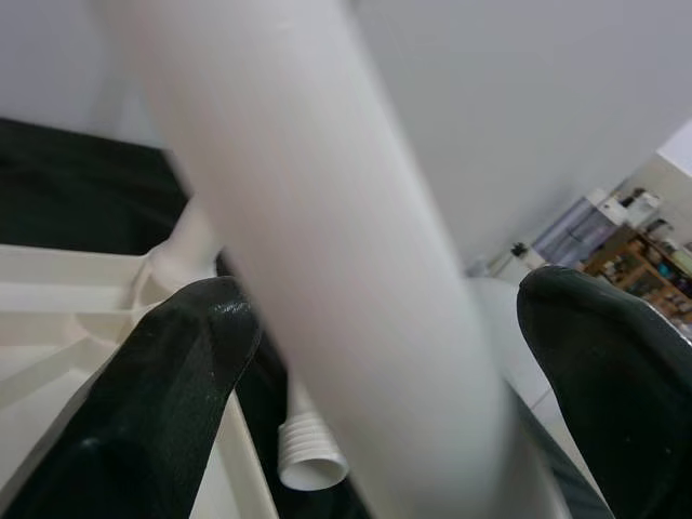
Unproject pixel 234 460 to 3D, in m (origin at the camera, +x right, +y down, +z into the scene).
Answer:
(-0.072, 0.124, 0.267)

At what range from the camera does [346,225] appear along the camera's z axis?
0.069 meters

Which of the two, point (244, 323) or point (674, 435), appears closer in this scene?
point (674, 435)

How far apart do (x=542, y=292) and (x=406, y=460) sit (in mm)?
43

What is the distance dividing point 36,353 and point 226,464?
0.130 metres

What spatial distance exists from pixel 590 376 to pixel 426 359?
30 millimetres

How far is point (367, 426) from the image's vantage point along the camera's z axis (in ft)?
0.238

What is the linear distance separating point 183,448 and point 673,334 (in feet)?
0.250

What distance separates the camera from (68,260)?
30.7 cm

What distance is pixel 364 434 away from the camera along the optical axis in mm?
73

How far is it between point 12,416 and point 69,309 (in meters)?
0.092

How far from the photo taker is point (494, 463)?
0.071 metres

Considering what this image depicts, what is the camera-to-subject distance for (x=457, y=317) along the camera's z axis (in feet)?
0.256

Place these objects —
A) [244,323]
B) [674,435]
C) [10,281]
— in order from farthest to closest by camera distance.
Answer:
1. [10,281]
2. [244,323]
3. [674,435]

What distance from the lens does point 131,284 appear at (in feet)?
1.132

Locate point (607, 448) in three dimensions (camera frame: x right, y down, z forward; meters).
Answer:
(0.042, 0.031, 0.071)

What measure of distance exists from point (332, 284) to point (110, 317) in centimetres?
27.1

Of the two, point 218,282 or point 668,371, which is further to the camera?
point 218,282

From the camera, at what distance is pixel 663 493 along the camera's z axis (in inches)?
2.40

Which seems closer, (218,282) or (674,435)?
(674,435)

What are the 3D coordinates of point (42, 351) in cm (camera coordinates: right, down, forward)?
(-18.0, 5.5, 25.2)

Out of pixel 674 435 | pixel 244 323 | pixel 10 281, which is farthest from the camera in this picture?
pixel 10 281

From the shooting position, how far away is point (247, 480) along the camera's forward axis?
0.262 m
